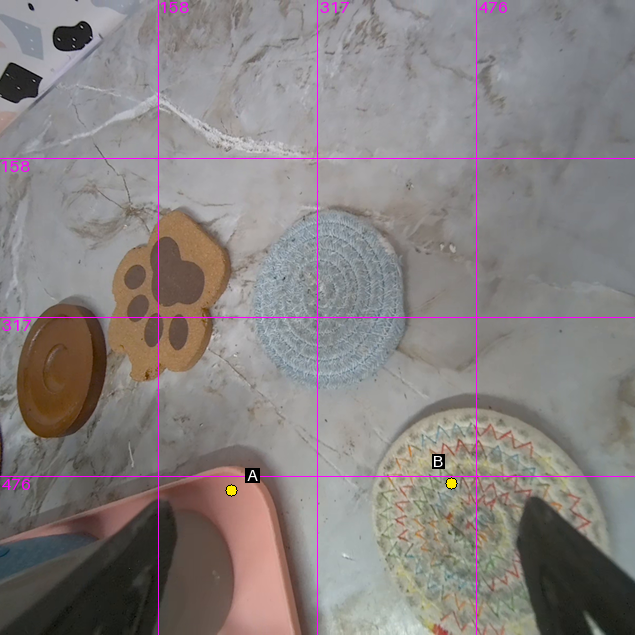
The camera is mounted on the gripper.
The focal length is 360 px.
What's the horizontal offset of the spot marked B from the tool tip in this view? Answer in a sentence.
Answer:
I'd say 52 mm to the right.
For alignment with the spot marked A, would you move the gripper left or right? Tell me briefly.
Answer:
Left, as far as I can tell.
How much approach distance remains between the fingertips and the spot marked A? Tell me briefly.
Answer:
Roughly 95 mm.
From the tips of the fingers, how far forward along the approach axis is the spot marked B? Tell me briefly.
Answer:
64 mm or so.
